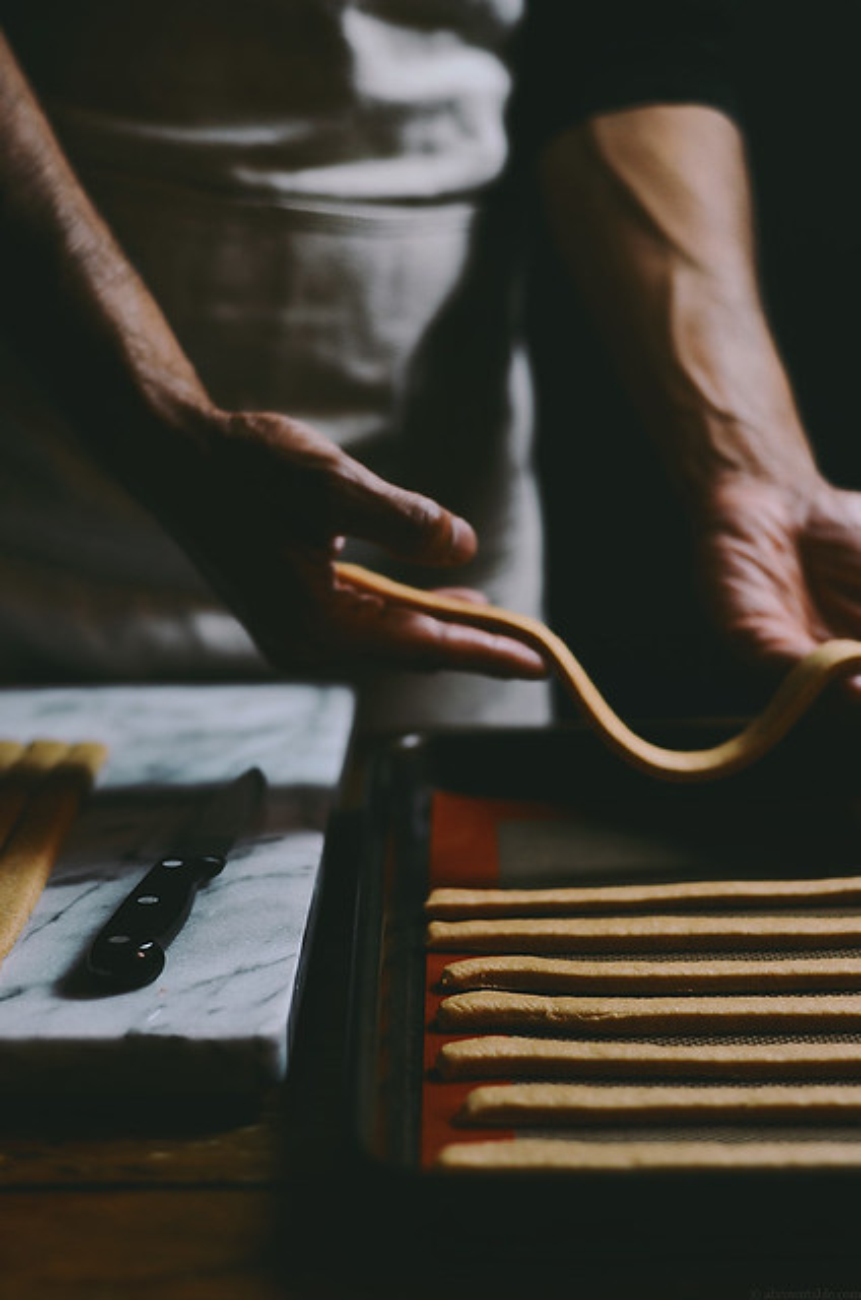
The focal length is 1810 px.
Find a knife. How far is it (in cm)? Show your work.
Location: (171, 888)
Endpoints: (102, 986), (258, 768)
Size in pixels = sqrt((258 - 102)^2 + (986 - 768)^2) = 268 px
True size: about 13.5 cm
Depth = focal length * true size / size in pixels = 1810 * 13.5 / 268 = 91.2 cm
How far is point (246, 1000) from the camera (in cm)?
86.1
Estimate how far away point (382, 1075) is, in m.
0.829
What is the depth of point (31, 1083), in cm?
84.3
